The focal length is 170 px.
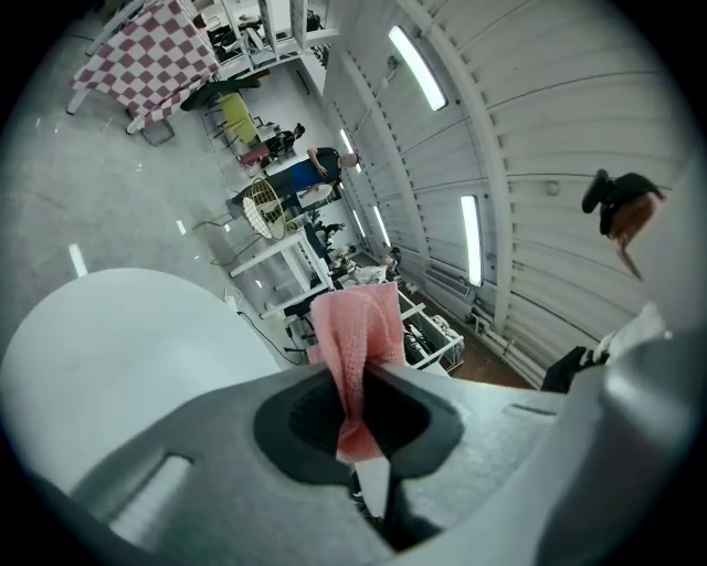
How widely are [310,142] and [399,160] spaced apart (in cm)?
304.7

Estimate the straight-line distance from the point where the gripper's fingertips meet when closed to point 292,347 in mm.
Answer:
2052

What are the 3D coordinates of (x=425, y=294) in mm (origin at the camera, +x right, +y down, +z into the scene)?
(1729, 380, 3776)

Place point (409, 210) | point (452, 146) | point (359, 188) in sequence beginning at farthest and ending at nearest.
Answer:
1. point (359, 188)
2. point (409, 210)
3. point (452, 146)

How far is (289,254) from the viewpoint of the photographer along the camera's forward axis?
4.717ft

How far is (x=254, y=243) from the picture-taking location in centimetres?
209.9

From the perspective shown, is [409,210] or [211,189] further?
[409,210]

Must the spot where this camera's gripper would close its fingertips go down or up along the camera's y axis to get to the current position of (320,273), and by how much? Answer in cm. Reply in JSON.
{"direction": "up", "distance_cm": 10.0}

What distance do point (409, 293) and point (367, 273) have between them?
2.119 m

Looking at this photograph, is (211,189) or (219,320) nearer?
(219,320)

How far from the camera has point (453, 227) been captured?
2.620 metres

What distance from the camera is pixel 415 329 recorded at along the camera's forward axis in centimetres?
271.8

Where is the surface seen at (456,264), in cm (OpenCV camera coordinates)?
(201.5, -27.0, 294.2)

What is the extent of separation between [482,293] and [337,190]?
4.063 metres

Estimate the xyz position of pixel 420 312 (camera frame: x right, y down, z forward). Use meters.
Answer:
(1.226, 0.615, 2.895)

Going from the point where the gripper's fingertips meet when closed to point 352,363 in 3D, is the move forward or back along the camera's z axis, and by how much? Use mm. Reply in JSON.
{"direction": "back", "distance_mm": 22}

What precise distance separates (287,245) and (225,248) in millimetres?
707

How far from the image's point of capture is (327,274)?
160.5 centimetres

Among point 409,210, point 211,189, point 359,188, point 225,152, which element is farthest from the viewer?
point 359,188

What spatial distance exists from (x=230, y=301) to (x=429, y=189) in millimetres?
3396

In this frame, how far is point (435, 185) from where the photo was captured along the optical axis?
2524mm

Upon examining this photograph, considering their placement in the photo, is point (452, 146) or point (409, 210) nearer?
point (452, 146)

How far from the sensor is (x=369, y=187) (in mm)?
4414

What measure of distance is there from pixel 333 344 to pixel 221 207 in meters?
2.296

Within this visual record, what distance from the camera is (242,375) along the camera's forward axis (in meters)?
0.259

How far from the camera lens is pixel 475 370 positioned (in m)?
2.065

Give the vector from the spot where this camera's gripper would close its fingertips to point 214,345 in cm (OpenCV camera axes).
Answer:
(-24.9, 6.4, 12.2)
